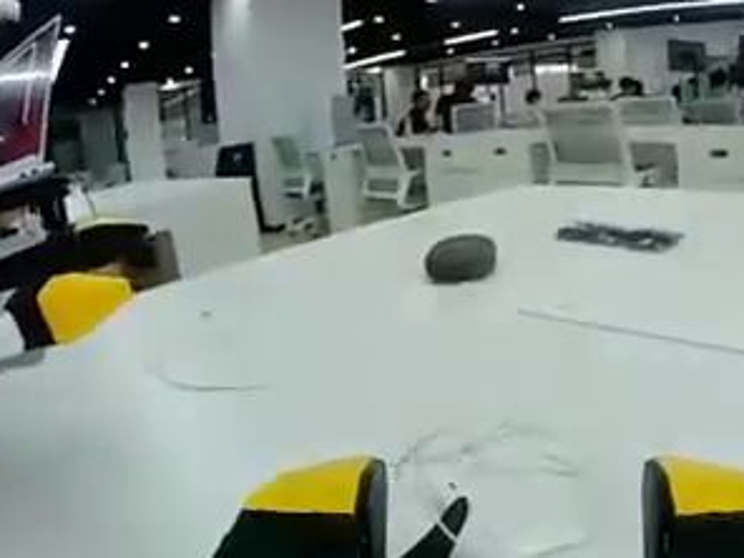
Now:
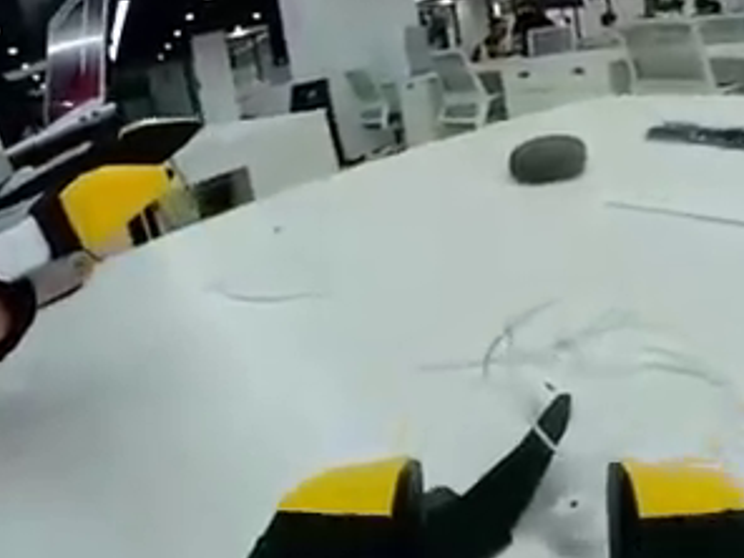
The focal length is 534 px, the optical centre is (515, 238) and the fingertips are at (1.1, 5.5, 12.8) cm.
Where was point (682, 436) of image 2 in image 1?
[568, 533]
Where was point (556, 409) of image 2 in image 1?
[456, 508]
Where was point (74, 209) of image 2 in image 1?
[49, 312]
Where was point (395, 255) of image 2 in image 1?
[317, 353]
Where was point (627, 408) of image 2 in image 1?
[518, 508]
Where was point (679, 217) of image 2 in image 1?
[583, 326]
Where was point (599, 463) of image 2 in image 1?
[489, 553]
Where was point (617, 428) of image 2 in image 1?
[507, 526]
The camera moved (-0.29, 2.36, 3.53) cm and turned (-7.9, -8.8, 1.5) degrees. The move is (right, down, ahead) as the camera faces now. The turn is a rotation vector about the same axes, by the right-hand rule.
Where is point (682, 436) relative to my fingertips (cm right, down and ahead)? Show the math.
Same point in image 1: (568, 533)
Lens distortion: too large to triangulate
Estimated depth ≈ 16.2 cm
Right of the camera ≈ 5.5 cm
Down from the camera ≈ 6.5 cm
Offset = (right, down, depth) − fingertips = (5.5, 6.5, 16.2) − (1.1, 5.5, 12.8) = (4.4, 1.0, 3.4) cm
Would closing now pinch that exact spot? no
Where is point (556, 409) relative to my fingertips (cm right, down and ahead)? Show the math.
Same point in image 1: (456, 508)
Lens distortion: too large to triangulate
Estimated depth ≈ 16.2 cm
Right of the camera ≈ 1.3 cm
Down from the camera ≈ 5.4 cm
Offset = (right, down, depth) − fingertips = (1.3, 5.4, 16.2) − (1.1, 5.5, 12.8) = (0.2, -0.1, 3.4) cm
Would closing now pinch that exact spot? no
